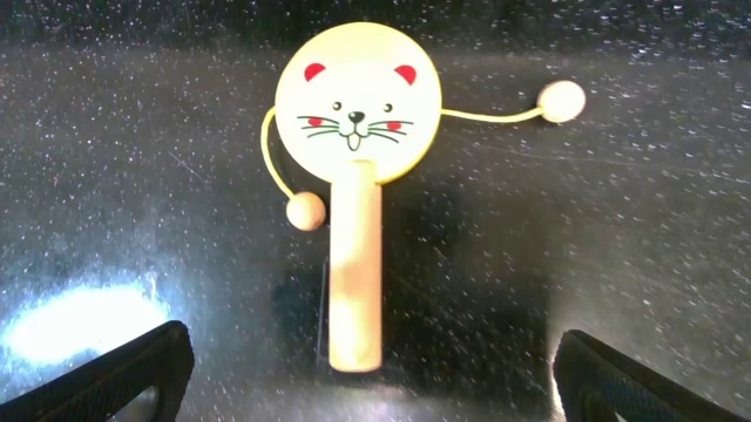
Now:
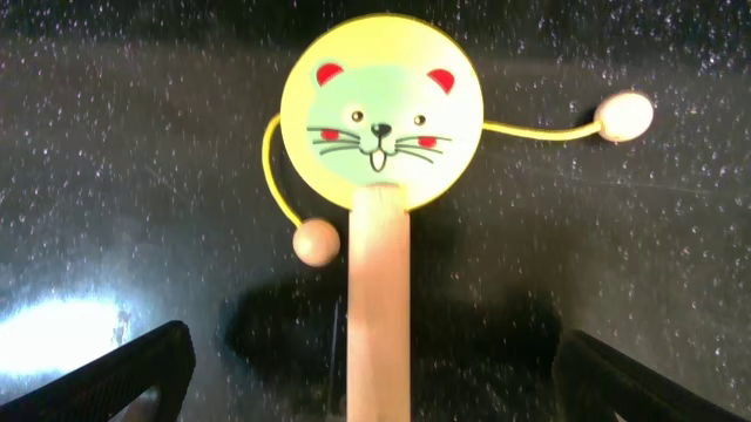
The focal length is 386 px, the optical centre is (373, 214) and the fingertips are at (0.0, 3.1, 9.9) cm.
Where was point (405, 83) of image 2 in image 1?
[376, 78]
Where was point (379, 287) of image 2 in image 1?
[355, 246]
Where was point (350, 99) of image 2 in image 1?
[331, 91]
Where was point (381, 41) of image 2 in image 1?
[358, 44]
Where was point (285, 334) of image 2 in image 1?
[283, 289]
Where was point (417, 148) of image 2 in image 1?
[385, 130]
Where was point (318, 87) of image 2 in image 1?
[305, 82]
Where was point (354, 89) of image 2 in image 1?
[335, 84]
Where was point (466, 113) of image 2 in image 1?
[426, 100]
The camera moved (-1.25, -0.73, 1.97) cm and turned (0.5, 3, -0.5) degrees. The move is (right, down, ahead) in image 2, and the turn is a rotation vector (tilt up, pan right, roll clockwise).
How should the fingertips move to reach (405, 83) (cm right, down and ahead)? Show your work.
Same point in image 1: (376, 78)
Lens distortion: small
Corrected for the turn = (376, 78) rotated by (-0.5, -3, 0.5) degrees = (357, 82)
Parallax in x = 357 - 405 = -48 px
Pixels from centre = 357 - 373 = -16 px
Depth = (focal length × move right - pixels from centre × move ahead) / parallax = (386 × (-1.25) - (-16) × 1.97) / (-48) = (-482.5 - (-31.52)) / (-48) = -450.98 / (-48) = 9.4 cm
Right of the camera = (x - centre x) × depth / focal length = (405 - 373) × 9.4 / 386 = 0.8 cm
Down from the camera = (y - centre y) × depth / focal length = (83 - 214) × 9.4 / 386 = -3.2 cm
Offset = (right, down, depth) - fingertips = (0.8, -3.2, 9.4) - (0.0, 3.1, 9.9) = (0.8, -6.3, -0.5) cm
Between the fingers? no
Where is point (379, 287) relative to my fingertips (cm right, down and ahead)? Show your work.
Same point in image 1: (355, 246)
Lens distortion: small
Corrected for the turn = (355, 246) rotated by (-0.5, -3, 0.5) degrees = (334, 249)
Parallax in x = 334 - 379 = -45 px
Pixels from centre = 334 - 373 = -39 px
Depth = (focal length × move right - pixels from centre × move ahead) / parallax = (386 × (-1.25) - (-39) × 1.97) / (-45) = (-482.5 - (-76.83)) / (-45) = -405.67 / (-45) = 9.0 cm
Right of the camera = (x - centre x) × depth / focal length = (379 - 373) × 9.0 / 386 = 0.1 cm
Down from the camera = (y - centre y) × depth / focal length = (287 - 214) × 9.0 / 386 = 1.7 cm
Offset = (right, down, depth) - fingertips = (0.1, 1.7, 9.0) - (0.0, 3.1, 9.9) = (0.1, -1.4, -0.9) cm
Between the fingers? maybe
